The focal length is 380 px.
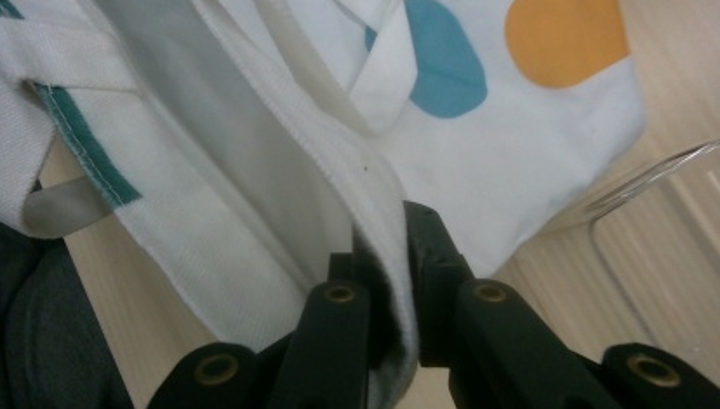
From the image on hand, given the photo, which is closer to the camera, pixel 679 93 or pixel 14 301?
pixel 14 301

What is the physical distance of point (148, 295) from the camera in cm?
22.9

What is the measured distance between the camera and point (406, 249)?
0.090 m

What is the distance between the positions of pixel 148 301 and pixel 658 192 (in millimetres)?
373

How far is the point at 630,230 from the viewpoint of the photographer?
284 mm

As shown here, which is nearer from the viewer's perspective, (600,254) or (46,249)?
(600,254)

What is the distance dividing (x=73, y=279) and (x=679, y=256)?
18.12 inches

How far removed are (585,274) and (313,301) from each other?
10.48 inches

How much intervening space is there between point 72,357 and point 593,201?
1.303ft

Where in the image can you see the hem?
(383,232)

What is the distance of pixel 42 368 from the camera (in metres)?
0.259

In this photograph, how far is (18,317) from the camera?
0.267 meters

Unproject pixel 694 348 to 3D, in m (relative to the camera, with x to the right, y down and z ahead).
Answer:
(0.239, 0.103, 0.271)

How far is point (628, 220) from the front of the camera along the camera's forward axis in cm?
28.6

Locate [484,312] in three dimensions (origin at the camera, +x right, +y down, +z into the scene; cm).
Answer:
(2.1, 1.9, 6.5)

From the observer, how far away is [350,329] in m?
0.061

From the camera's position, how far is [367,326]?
62mm

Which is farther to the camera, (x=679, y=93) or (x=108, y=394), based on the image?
(x=679, y=93)
